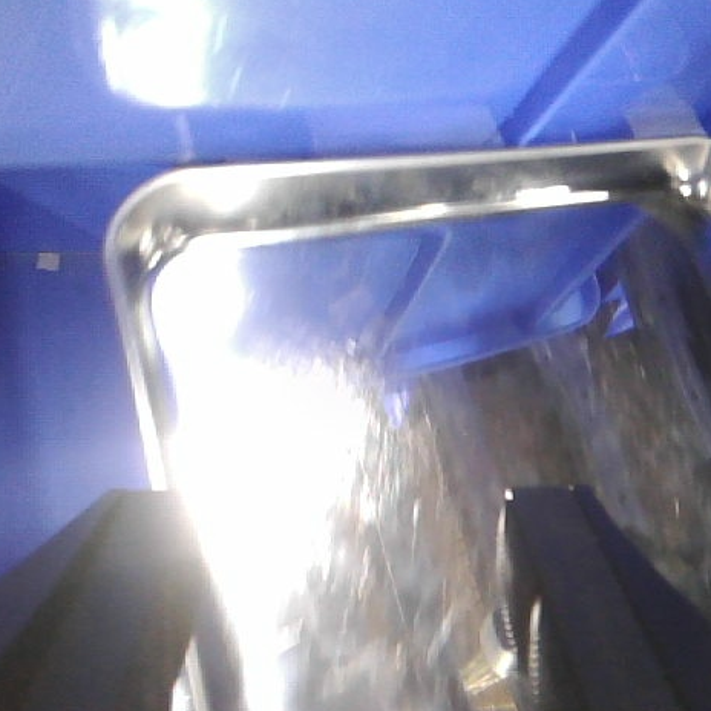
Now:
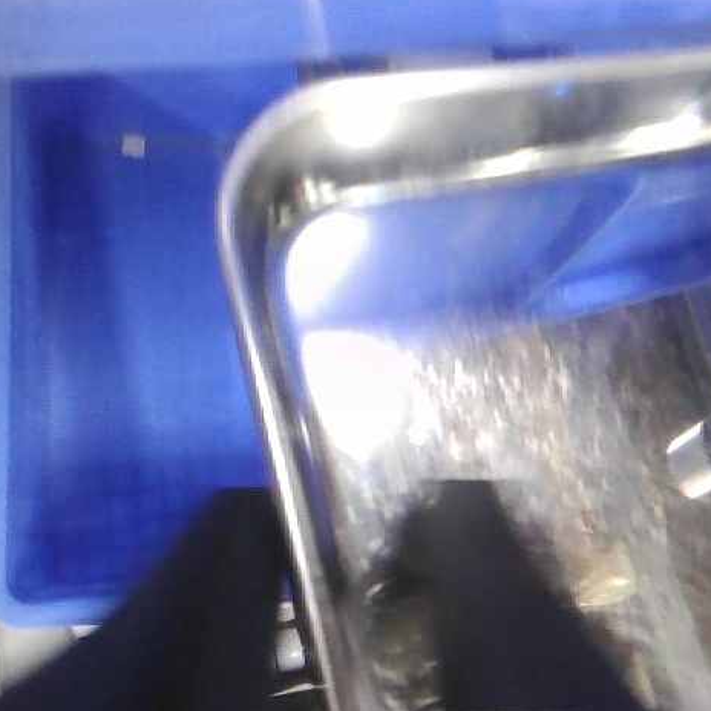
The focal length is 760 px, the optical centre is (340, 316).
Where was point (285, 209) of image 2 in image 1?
[154, 247]
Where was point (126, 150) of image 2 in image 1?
[40, 265]
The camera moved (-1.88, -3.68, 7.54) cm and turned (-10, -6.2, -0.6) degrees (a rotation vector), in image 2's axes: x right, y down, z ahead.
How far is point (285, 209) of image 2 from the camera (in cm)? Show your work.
In image 1: (154, 247)
Lens distortion: small
Corrected for the turn = (154, 247) rotated by (10, 6.2, 0.6) degrees = (236, 111)
Shift in y = 111 - 209 = -98 px
Pixels from centre = 111 - 316 = -205 px
Depth = (focal length × move down - pixels from centre × move ahead) / shift = (760 × (-3.68) - (-205) × 7.54) / (-98) = (-2796.8 - (-1545.7)) / (-98) = -1251.1 / (-98) = 12.8 cm
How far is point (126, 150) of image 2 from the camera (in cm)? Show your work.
In image 1: (40, 265)
Lens distortion: small
Corrected for the turn = (40, 265) rotated by (10, 6.2, 0.6) degrees = (126, 130)
Shift in y = 130 - 150 = -20 px
Pixels from centre = 130 - 316 = -186 px
Depth = (focal length × move down - pixels from centre × move ahead) / shift = (760 × (-3.68) - (-186) × 7.54) / (-20) = (-2796.8 - (-1402.44)) / (-20) = -1394.36 / (-20) = 69.7 cm
